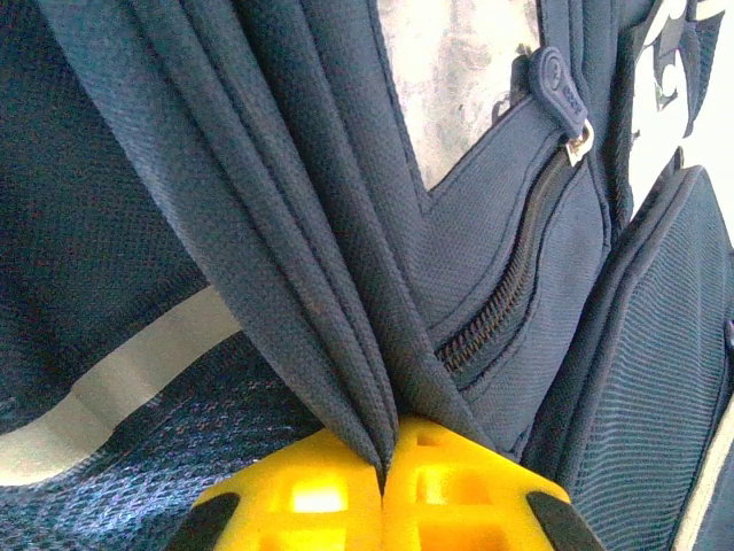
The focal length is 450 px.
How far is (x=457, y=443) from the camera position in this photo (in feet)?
0.253

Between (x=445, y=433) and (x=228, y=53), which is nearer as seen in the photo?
(x=228, y=53)

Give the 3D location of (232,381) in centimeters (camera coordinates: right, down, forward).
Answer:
(-2.9, 2.1, 9.1)

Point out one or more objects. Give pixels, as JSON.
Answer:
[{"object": "closed zipper", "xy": [505, 287]}]

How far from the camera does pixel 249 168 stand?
0.206 ft

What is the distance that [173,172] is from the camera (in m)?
0.060

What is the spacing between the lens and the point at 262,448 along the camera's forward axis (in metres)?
0.089

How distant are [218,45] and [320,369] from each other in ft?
0.160

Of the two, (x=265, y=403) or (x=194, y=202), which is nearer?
(x=194, y=202)

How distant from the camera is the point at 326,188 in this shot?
3.00 inches

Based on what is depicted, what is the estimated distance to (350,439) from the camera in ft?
0.240

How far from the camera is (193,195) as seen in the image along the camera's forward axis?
61 millimetres

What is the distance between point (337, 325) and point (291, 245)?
0.014 metres

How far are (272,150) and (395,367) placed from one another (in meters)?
0.045

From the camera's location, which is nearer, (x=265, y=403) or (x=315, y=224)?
(x=315, y=224)

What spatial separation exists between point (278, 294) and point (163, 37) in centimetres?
3.7

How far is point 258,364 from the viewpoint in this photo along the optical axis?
9.2 centimetres

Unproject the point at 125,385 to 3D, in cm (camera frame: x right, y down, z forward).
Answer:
(-4.8, 2.1, 8.6)
